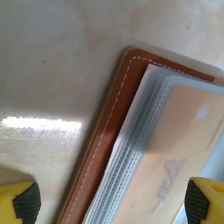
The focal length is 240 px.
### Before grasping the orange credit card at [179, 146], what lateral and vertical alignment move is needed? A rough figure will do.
Shift 0.03 m right and 0.00 m up.

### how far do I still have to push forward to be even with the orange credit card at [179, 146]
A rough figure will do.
0.02 m ahead.

